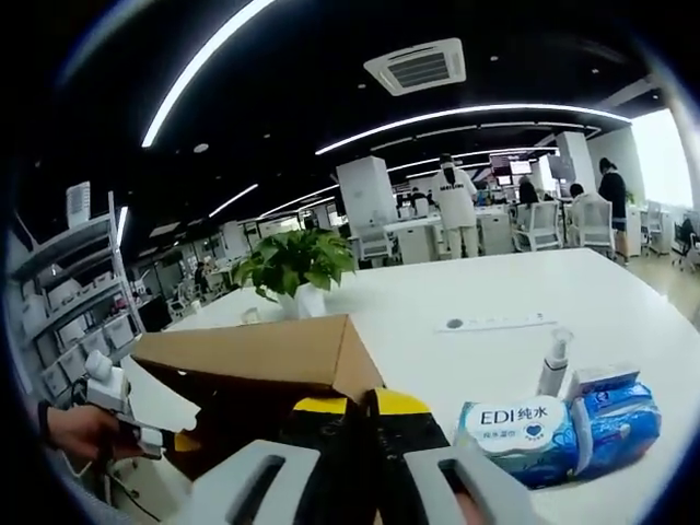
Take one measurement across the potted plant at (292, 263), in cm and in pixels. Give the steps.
Real span: about 24.5 cm
Opposite edges: (260, 242), (330, 288)
Span in the image = sqrt((330 - 260)^2 + (288 - 242)^2) = 84 px
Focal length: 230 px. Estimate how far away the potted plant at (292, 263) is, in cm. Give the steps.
Depth = focal length * real span / span in the image = 230 * 24.5 / 84 = 67.1 cm
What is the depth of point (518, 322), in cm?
42.4
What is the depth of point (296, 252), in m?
0.650
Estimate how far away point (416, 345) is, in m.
0.469
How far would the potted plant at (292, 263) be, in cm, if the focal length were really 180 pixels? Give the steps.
Depth = focal length * real span / span in the image = 180 * 24.5 / 84 = 52.5 cm
